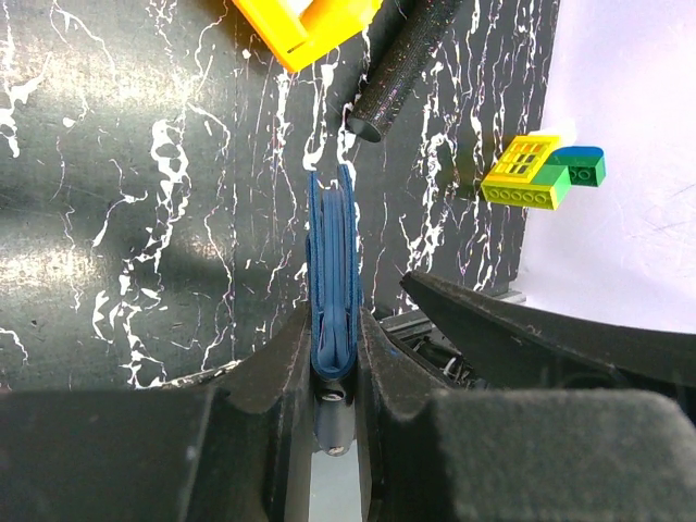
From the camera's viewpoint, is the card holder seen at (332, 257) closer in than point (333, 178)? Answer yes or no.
Yes
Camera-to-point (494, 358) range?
14.6 centimeters
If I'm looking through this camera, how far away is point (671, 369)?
10.4 centimeters
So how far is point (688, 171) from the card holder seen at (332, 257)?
62.4 centimeters
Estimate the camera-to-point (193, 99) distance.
30.6 centimeters
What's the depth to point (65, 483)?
2.9 centimeters
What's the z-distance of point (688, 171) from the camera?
54.1 centimeters
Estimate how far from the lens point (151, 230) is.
30.8 centimeters
